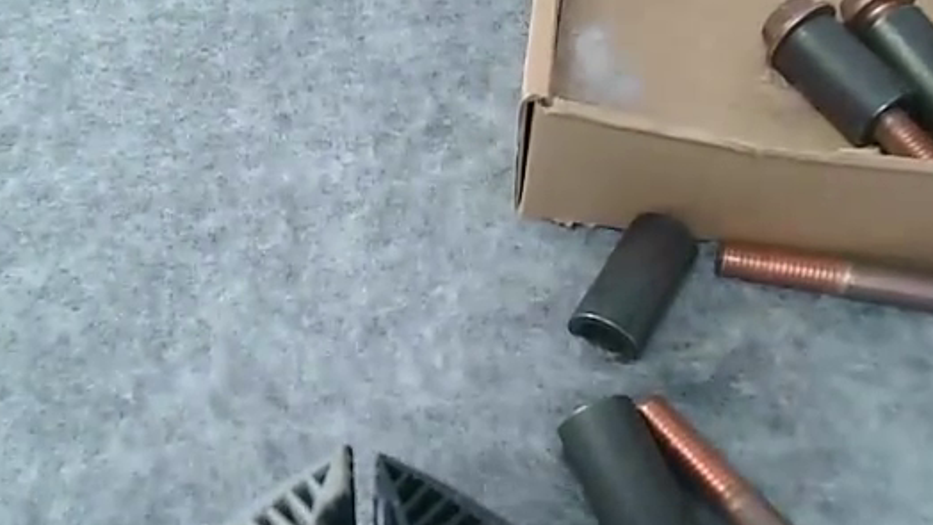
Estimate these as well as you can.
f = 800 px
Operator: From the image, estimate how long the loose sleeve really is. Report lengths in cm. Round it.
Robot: 4
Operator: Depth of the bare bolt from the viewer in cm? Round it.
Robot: 18
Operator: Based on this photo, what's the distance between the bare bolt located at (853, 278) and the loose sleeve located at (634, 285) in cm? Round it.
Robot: 5
